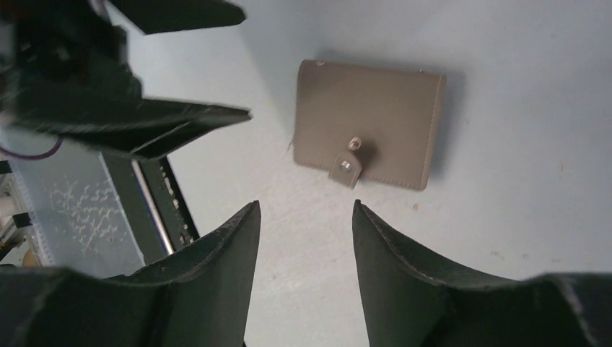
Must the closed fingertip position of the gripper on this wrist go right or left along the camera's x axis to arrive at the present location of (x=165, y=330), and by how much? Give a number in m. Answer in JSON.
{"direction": "left", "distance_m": 0.024}

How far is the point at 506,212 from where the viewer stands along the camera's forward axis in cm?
19.4

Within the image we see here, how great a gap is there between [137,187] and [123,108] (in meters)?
0.282

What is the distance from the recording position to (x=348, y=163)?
0.214m

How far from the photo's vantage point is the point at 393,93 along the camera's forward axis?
201 millimetres

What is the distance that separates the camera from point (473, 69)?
0.622 feet

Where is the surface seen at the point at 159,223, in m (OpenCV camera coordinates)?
(-0.193, 0.064, 0.400)

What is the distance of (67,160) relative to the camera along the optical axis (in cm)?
50.8

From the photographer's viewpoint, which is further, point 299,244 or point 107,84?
point 299,244

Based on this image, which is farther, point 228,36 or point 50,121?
point 228,36

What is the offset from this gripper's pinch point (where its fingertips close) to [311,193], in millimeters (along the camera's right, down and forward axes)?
(4, 0, 120)

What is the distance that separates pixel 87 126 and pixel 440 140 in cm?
20.2

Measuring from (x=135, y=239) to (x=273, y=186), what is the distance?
0.266m

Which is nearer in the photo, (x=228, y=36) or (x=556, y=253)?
(x=556, y=253)

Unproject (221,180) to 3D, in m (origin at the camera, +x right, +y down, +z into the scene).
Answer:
(-0.091, 0.007, 0.326)

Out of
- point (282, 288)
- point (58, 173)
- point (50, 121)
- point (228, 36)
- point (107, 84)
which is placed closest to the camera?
point (50, 121)

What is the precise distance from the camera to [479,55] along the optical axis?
18.6 centimetres

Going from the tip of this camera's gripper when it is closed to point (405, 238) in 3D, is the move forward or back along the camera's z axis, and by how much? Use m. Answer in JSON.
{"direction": "back", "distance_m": 0.051}

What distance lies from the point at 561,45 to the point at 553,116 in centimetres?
3.8

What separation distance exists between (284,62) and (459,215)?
7.02 inches

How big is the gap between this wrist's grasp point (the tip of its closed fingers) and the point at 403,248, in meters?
0.067

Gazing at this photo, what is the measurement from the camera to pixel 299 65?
0.829 feet

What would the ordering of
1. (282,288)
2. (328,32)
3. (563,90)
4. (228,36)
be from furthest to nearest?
(282,288), (228,36), (328,32), (563,90)

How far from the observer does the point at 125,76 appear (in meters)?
0.206

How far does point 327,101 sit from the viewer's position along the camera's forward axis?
22.6 cm

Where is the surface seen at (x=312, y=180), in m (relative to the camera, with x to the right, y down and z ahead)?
(0.003, 0.006, 0.266)

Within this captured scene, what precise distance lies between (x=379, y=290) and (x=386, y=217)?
0.150m
